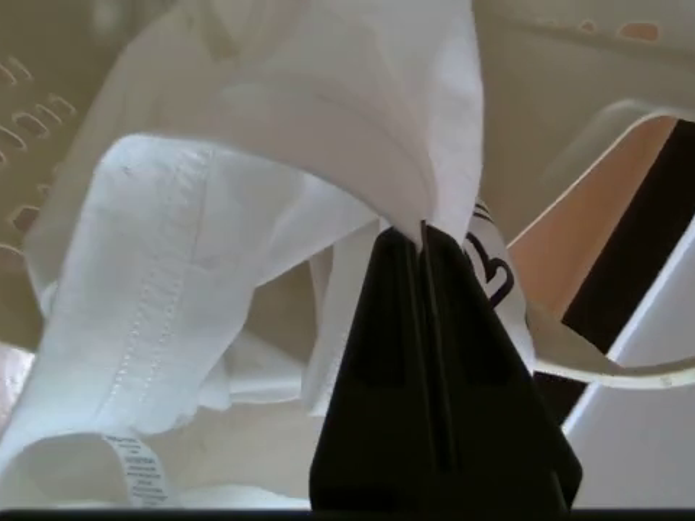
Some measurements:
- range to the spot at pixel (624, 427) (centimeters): 58.2
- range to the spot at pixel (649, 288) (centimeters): 59.0
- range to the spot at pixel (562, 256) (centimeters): 60.2
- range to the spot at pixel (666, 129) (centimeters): 56.6
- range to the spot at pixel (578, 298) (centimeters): 64.6
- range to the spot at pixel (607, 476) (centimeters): 58.7
